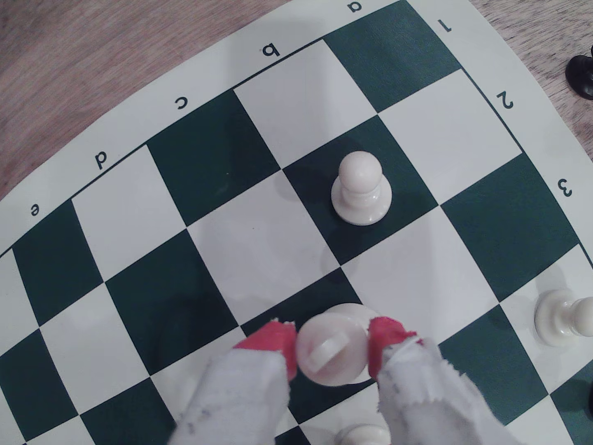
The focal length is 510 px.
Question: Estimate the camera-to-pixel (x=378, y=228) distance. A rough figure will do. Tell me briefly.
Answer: Its depth is about 16 cm.

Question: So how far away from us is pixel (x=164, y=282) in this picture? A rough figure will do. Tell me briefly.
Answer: I'd estimate 17 cm.

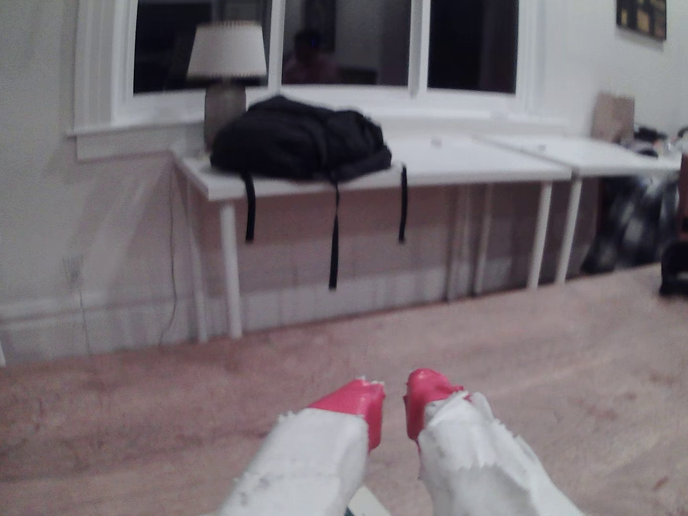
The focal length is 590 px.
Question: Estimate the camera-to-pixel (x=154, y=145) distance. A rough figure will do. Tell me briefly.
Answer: Its depth is about 149 cm.

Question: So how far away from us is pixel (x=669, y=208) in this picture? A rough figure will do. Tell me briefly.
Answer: I'd estimate 184 cm.

